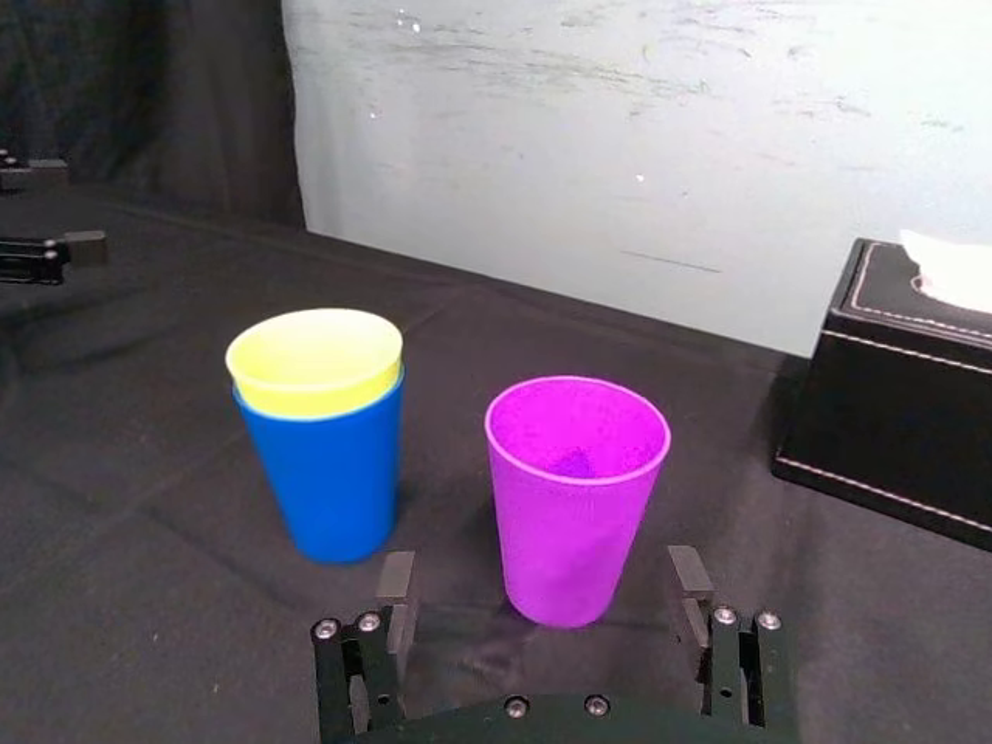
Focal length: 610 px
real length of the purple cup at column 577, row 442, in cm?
Roughly 9.2 cm.
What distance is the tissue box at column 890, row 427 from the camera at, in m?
Roughly 0.275 m.
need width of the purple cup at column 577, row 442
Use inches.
Roughly 2.1 in.
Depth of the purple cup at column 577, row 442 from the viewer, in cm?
Roughly 24.9 cm.
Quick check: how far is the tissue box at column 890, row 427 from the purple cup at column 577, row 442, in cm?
Roughly 14.8 cm.
